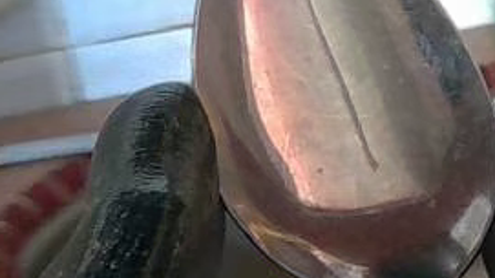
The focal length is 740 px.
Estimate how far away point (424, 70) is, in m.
0.112
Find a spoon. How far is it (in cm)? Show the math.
Position in the image: (342, 90)
Edges: (269, 256), (494, 201)
Size in the image = sqrt((494 - 269)**2 + (256 - 201)**2) = 232 px
True size ~ 3.4 cm
Depth = focal length * true size / size in the image = 740 * 3.4 / 232 = 10.8 cm
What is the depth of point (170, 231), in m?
0.070
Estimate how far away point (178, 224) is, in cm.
7.2
